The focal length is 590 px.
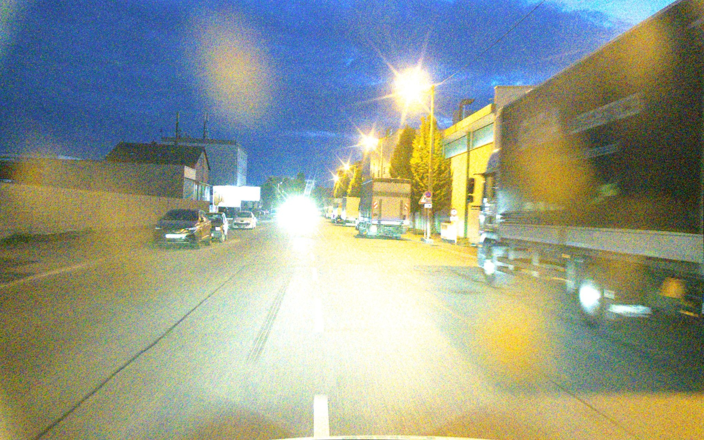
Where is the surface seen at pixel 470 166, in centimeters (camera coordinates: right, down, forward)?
(767, -323, 4010)

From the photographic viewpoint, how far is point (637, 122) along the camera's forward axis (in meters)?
7.40

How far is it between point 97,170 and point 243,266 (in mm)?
54376

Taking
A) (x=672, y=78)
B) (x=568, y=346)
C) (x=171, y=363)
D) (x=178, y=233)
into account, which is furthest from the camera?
(x=178, y=233)

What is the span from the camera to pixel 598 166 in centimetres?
836

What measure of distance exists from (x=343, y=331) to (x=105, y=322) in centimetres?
344

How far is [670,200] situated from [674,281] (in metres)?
1.62

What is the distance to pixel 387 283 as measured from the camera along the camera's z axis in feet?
43.8

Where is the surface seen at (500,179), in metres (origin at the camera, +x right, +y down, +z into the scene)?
(3.33, -0.81, 13.81)

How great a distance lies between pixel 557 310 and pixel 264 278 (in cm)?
694

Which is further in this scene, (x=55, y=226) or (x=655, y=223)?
(x=55, y=226)

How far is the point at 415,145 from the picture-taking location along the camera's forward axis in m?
44.9

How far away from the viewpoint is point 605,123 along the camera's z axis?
8127 millimetres

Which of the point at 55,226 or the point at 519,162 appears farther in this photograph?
the point at 55,226

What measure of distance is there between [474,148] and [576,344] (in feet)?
108

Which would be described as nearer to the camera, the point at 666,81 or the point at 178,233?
the point at 666,81

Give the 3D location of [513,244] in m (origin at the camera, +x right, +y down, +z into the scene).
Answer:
(3.53, 0.61, 13.37)

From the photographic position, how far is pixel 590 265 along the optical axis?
28.7 feet

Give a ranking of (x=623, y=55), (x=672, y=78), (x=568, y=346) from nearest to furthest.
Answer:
(x=672, y=78)
(x=568, y=346)
(x=623, y=55)

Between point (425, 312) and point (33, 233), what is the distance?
63.8 ft

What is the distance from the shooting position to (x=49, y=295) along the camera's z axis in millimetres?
10999

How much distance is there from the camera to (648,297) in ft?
26.5

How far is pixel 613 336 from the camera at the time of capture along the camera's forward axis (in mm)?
7792
